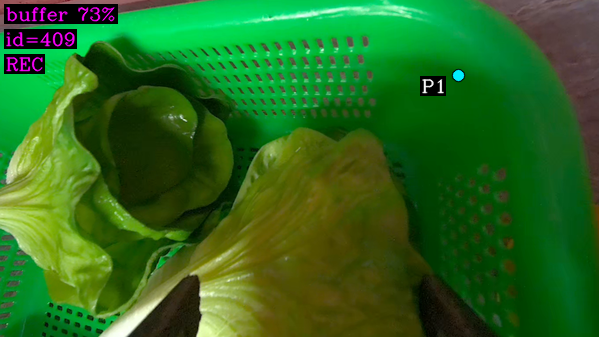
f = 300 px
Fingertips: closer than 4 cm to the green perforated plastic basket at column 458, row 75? nope
